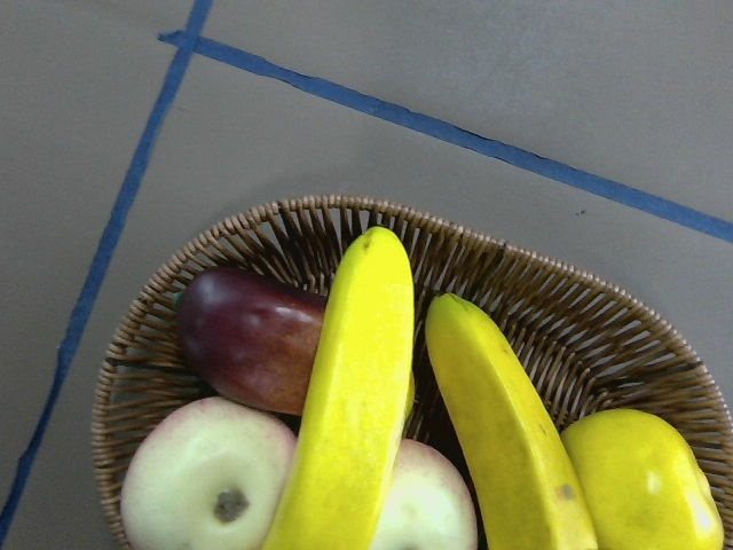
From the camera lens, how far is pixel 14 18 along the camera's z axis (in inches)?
12.03

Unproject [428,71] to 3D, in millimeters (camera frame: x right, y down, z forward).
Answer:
(34, -113, 297)

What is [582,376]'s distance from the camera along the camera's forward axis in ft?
0.93

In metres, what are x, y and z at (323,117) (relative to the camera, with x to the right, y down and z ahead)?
(-0.025, -0.088, 0.299)

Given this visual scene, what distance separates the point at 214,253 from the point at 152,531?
12.3 centimetres

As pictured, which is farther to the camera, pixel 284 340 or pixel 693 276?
pixel 693 276

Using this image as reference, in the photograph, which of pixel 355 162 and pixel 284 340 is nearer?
pixel 284 340

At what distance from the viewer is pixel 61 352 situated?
301mm

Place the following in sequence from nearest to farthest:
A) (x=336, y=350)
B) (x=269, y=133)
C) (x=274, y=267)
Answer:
(x=336, y=350) → (x=274, y=267) → (x=269, y=133)

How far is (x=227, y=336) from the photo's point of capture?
0.23 meters

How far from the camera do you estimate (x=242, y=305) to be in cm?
23.5

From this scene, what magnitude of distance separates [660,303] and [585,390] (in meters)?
0.07

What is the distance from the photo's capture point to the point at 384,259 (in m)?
0.23

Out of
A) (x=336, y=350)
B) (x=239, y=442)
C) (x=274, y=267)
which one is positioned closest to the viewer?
(x=336, y=350)

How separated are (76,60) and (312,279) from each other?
188 mm

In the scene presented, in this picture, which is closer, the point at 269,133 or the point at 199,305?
the point at 199,305

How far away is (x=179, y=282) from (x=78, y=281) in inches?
3.22

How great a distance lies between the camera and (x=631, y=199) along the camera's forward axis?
29.3 centimetres

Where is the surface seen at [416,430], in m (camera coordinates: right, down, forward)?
(0.026, 0.084, 0.284)

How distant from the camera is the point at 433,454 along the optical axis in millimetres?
245

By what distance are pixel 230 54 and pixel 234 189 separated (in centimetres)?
7.7

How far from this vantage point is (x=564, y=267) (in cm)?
24.6

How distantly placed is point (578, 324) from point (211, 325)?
180 millimetres
